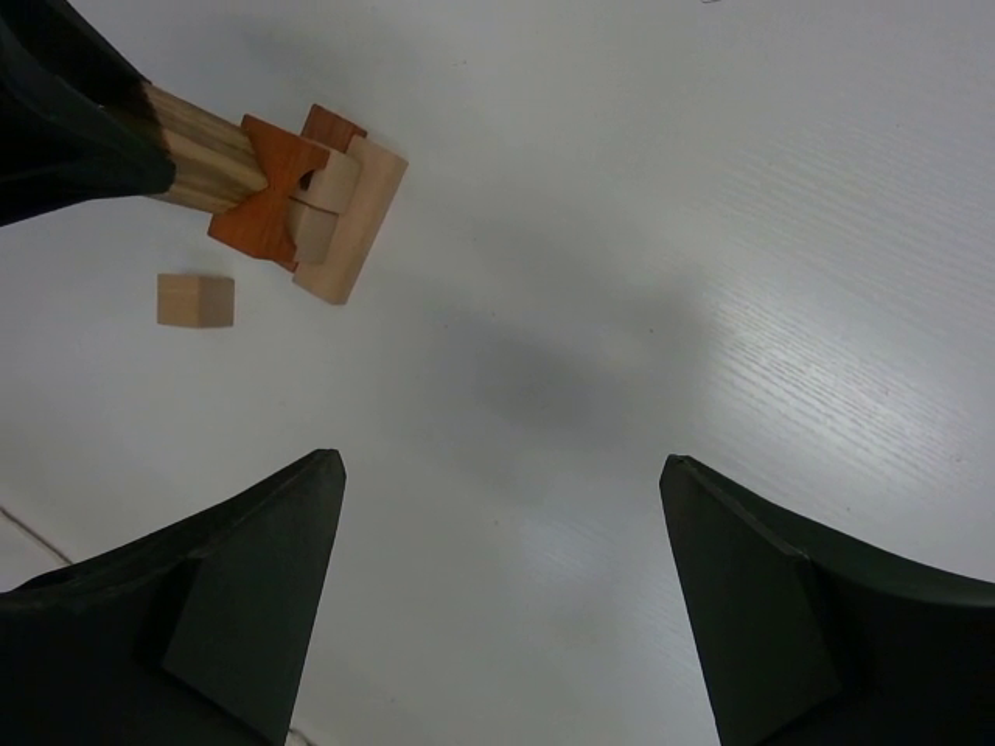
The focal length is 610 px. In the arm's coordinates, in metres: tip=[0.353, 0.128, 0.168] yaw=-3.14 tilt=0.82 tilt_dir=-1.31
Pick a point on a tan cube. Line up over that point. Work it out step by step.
Tan cube: pixel (195, 302)
Where the gripper would land: (590, 398)
Gap right in the picture ≈ -0.220 m
Gap up in the picture ≈ 0.053 m
Picture right, in the arm's axes = (cos(yaw), sin(yaw)) = (cos(-3.14), sin(-3.14)) = (-1.000, -0.002)
Picture up, in the arm's axes = (-sin(yaw), cos(yaw)) = (0.002, -1.000)
Move = gap right × picture right + gap up × picture up = -0.220 × (-1.000, -0.002) + 0.053 × (0.002, -1.000) = (0.220, -0.053) m
New position = tip + move = (0.353, 0.128) + (0.220, -0.053) = (0.573, 0.075) m
Length of the move = √(0.220² + (-0.053)²) = 0.226 m
Lined up before moving (within 0.02 m)? 0.226 ≥ 0.02, so no
